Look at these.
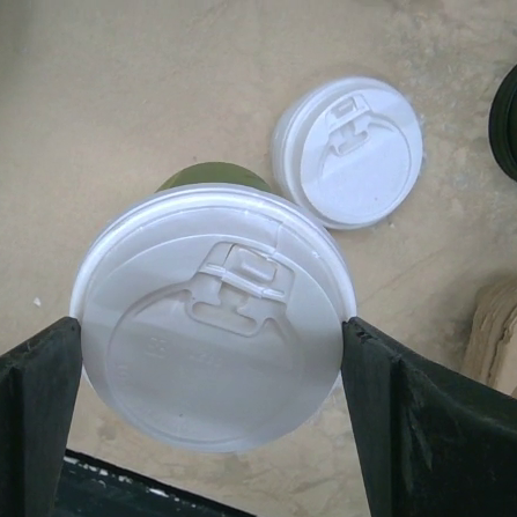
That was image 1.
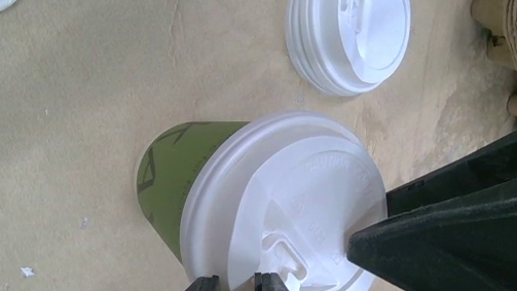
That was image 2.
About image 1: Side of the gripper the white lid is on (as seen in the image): right
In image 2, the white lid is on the right.
